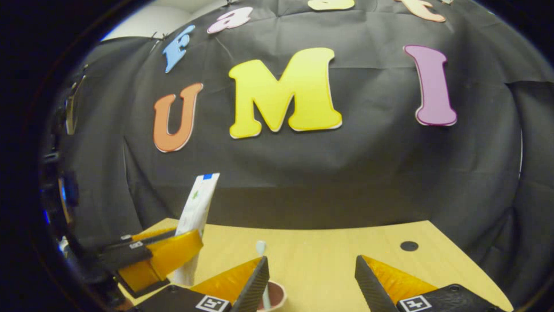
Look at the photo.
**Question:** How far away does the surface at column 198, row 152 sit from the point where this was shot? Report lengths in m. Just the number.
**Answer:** 0.608

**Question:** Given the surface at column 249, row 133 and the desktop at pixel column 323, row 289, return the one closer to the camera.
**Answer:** desktop at pixel column 323, row 289

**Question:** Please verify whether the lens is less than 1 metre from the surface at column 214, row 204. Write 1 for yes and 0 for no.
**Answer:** 1

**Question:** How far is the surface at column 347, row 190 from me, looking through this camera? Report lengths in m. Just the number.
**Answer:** 0.476

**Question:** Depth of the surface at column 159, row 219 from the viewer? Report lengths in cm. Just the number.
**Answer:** 70.2

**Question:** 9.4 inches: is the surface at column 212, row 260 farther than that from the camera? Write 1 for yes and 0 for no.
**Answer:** 1

